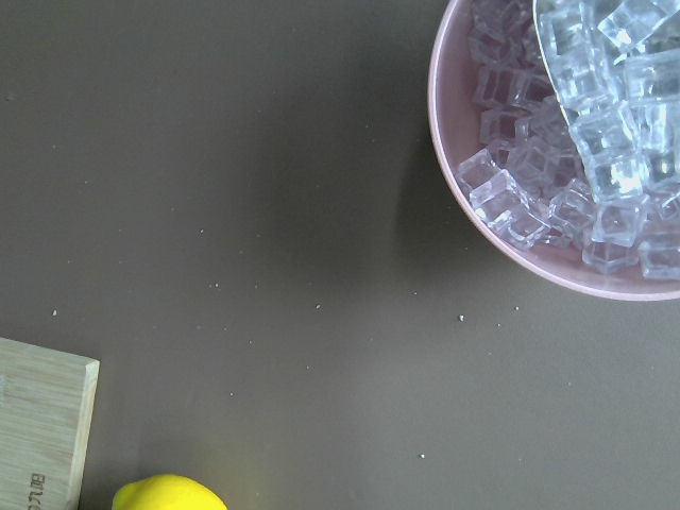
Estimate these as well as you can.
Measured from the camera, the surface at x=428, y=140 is thirty-four centimetres away.
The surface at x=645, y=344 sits thirty-three centimetres from the camera.
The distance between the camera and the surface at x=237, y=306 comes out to thirty-five centimetres.
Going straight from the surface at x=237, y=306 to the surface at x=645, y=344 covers twenty-eight centimetres.
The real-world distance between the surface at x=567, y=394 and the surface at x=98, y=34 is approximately forty-two centimetres.
